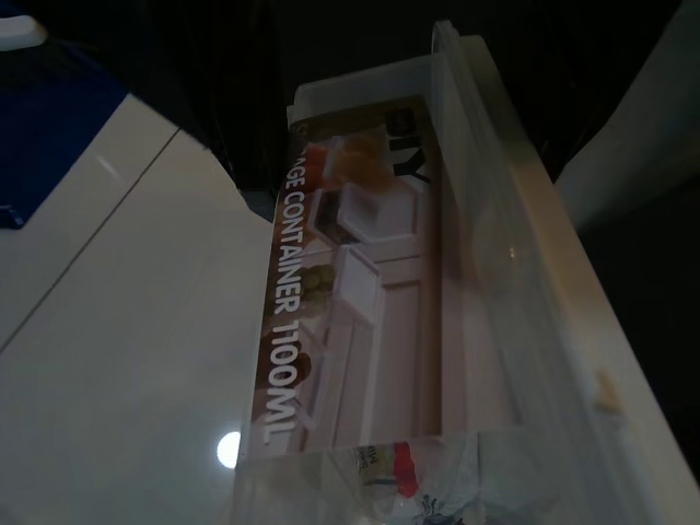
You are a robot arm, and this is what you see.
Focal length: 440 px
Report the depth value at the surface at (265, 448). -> approx. 66 millimeters
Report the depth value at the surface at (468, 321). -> approx. 84 millimeters
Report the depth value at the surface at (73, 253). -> approx. 401 millimeters
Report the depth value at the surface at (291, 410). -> approx. 69 millimeters
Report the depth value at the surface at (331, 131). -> approx. 99 millimeters
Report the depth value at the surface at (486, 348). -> approx. 83 millimeters
